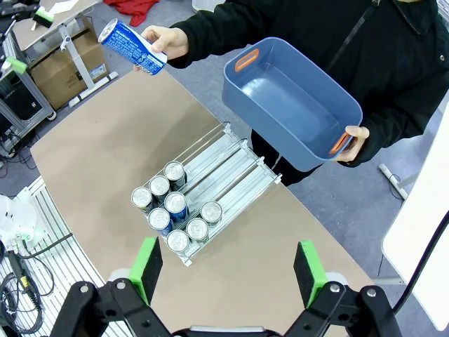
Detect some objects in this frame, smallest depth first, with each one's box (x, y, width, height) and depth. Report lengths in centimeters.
1. silver can: [166, 230, 24, 24]; 55.1 cm
2. silver can: [186, 218, 23, 26]; 56.4 cm
3. silver can: [201, 201, 21, 26]; 58.2 cm
4. silver can: [131, 187, 23, 28]; 59.4 cm
5. silver can: [149, 176, 21, 27]; 60.8 cm
6. silver can: [163, 161, 24, 30]; 62.6 cm
7. clear can rack: [172, 123, 109, 143]; 76.6 cm
8. cardboard box: [30, 22, 79, 88]; 149.1 cm

